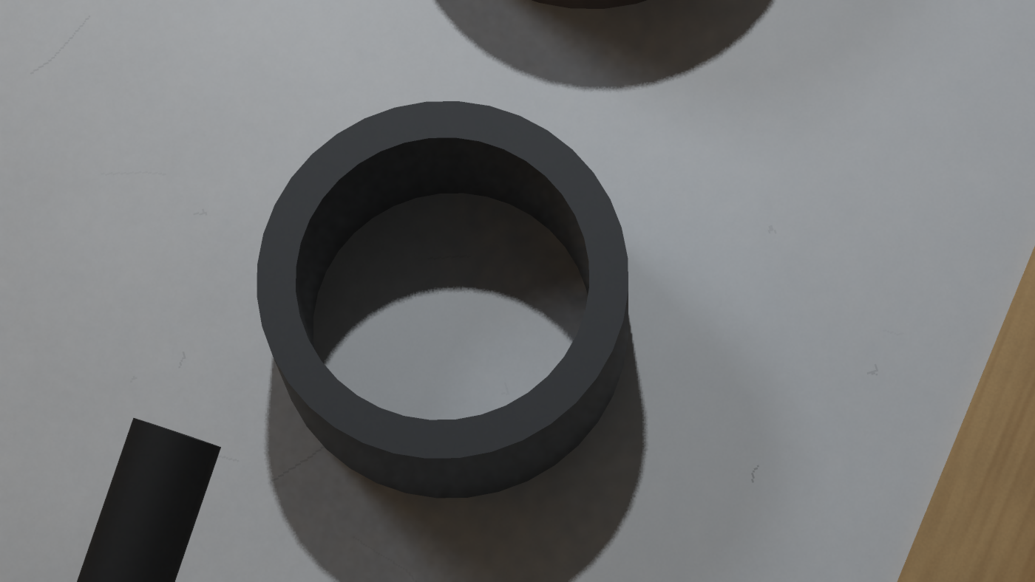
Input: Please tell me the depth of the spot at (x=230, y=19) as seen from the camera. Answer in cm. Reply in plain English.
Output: 88.5 centimetres.
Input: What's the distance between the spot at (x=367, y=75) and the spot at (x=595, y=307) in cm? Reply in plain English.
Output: They're about 11.4 centimetres apart.
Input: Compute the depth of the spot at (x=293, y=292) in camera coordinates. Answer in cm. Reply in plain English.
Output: The spot at (x=293, y=292) sits about 81.2 centimetres away.
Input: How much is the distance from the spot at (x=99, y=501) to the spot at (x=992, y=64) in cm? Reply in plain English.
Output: Roughly 27.3 centimetres in a straight line.
